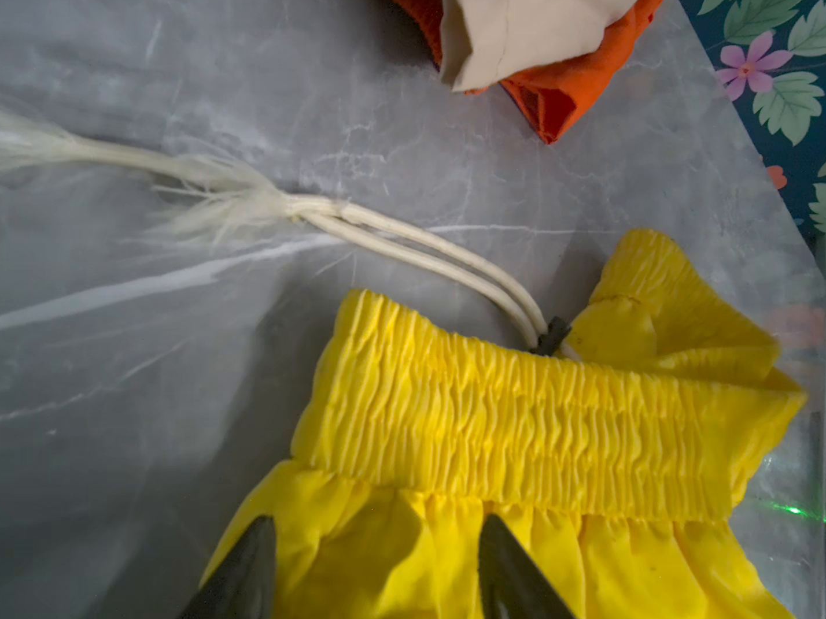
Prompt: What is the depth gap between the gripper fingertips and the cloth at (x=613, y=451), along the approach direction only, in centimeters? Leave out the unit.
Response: 3.7

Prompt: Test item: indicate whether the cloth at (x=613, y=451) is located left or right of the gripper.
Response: right

